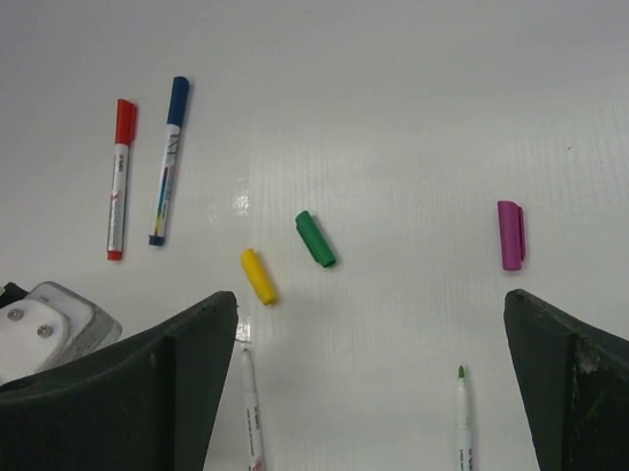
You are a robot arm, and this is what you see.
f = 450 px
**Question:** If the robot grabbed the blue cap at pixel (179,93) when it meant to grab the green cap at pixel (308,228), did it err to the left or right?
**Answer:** left

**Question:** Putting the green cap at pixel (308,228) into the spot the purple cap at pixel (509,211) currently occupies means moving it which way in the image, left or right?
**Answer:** right

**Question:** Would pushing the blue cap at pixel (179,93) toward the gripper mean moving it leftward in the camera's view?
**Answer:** no

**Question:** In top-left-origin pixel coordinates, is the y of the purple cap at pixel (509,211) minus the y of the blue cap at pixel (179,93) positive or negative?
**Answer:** positive

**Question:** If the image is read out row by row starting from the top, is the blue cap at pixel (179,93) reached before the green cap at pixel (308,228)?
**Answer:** yes

